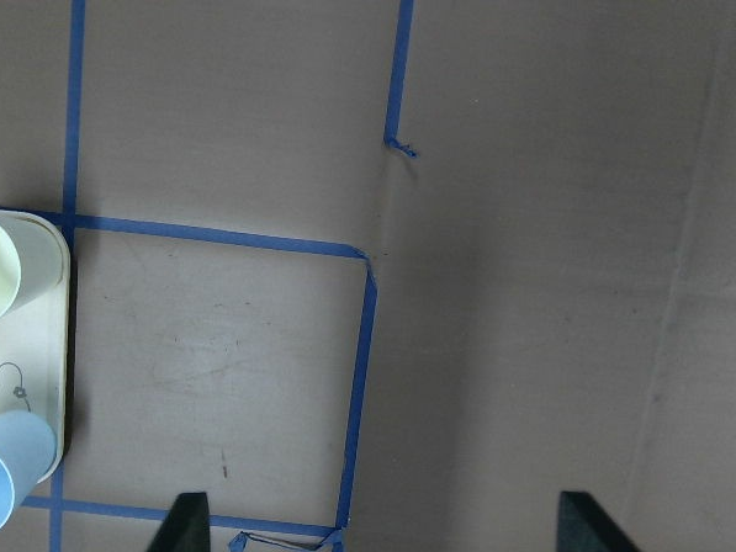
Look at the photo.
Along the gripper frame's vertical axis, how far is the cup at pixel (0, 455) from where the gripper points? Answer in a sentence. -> The up/down move of the end effector in its own frame that lines it up with the cup at pixel (0, 455) is 3.1 inches down.
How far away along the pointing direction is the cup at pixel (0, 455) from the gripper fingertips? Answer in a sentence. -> The forward distance from the fingertips along the gripper's pointing direction to the cup at pixel (0, 455) is 9.2 inches.
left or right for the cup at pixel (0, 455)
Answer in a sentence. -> To center on the cup at pixel (0, 455), the arm must translate left.
